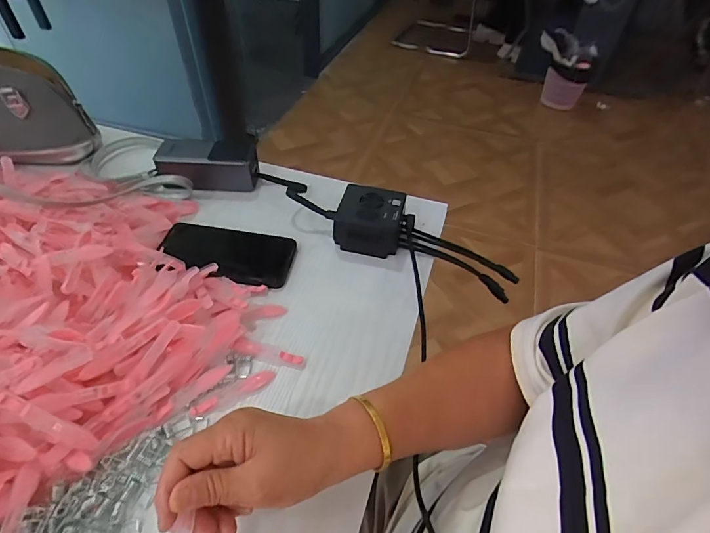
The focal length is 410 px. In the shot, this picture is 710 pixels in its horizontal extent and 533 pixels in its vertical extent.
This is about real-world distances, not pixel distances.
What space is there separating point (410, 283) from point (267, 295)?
0.535ft

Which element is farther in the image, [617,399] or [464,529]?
[464,529]

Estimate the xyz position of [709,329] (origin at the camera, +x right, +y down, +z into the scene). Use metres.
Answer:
(0.182, 0.032, 0.210)

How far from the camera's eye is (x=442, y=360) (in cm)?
35.3

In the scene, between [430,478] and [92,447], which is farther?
[430,478]

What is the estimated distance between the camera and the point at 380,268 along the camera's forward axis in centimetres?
49.4

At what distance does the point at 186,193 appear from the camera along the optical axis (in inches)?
21.73

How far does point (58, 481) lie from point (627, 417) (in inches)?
15.47

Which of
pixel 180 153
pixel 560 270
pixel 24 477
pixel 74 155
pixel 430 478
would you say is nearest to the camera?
pixel 24 477

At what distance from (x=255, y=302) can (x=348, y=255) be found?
0.129 meters

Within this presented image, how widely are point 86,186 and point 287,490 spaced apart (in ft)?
1.564

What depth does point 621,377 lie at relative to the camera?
234mm

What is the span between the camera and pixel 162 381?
0.360m

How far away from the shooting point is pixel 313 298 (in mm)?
456

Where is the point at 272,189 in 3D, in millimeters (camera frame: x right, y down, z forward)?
(-119, -112, 594)

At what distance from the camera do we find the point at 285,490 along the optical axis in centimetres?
25.6

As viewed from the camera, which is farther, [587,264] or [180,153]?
[587,264]

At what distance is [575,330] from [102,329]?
1.325 ft

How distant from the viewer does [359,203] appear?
500mm

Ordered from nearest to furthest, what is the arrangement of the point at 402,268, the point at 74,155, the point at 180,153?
the point at 402,268, the point at 180,153, the point at 74,155

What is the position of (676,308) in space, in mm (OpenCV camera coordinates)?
(174, 22, 221)

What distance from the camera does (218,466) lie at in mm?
264

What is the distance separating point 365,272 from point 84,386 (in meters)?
0.295
